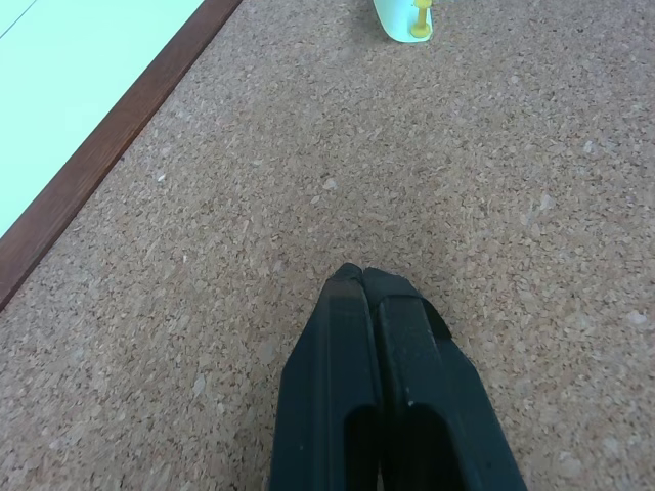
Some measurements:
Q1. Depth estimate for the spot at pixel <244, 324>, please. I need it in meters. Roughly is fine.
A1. 0.10 meters

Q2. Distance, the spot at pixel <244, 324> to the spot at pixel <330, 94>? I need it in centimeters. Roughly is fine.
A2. 9 centimeters

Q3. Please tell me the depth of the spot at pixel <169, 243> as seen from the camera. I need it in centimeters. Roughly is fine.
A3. 12 centimeters

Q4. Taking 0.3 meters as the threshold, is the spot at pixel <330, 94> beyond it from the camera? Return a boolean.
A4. false

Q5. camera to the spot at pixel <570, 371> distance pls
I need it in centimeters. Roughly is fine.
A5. 9 centimeters

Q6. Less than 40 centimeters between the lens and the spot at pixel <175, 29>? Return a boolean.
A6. true

